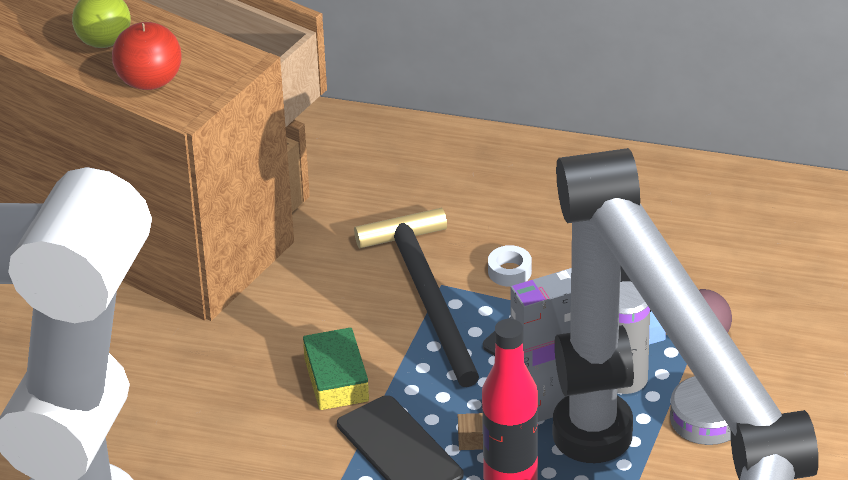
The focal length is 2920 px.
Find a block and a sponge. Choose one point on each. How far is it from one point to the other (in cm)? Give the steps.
Block: at (470, 431), depth ≈ 327.2 cm
Sponge: at (335, 368), depth ≈ 334.2 cm
Gap in the image plane ≈ 16.7 cm
Depth gap = 334.2 - 327.2 = 7.0 cm
Straight-line distance = sqrt(gap in the image plane^2 + depth gap^2) = sqrt(16.7^2 + 7.0^2) = 18.1 cm
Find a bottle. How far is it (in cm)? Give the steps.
Pixel: (509, 410)
Edge pixels: (482, 400), (536, 399)
Span in the image = sqrt((536 - 482)^2 + (400 - 399)^2) = 54 px
Actual span ≈ 5.8 cm
Depth = focal length * actual span / span in the image = 2920 * 5.8 / 54 = 313.6 cm
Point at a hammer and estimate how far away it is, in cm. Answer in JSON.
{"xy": [424, 280], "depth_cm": 346.6}
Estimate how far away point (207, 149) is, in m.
3.310
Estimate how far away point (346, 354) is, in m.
3.359
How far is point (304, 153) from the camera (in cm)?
354.7
